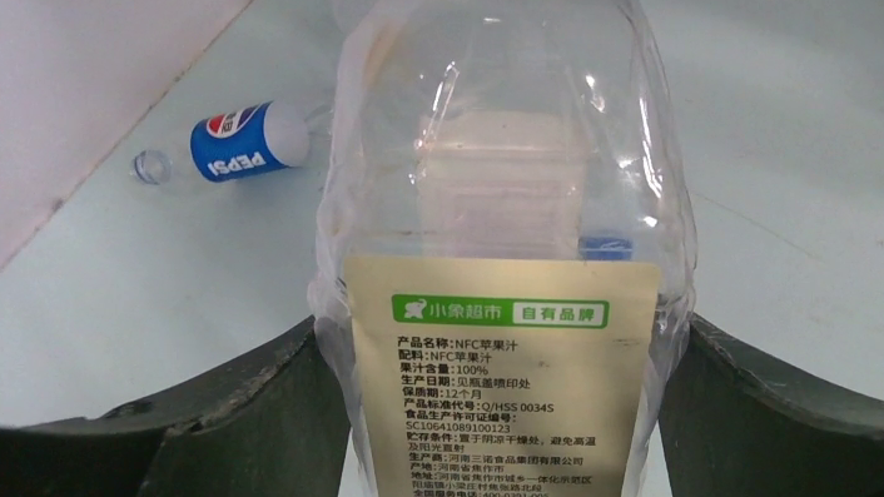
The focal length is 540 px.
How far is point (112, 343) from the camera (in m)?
0.456
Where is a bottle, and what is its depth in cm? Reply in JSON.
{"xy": [251, 142], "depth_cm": 43.4}
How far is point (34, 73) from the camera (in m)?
0.489
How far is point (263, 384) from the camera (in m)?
0.085
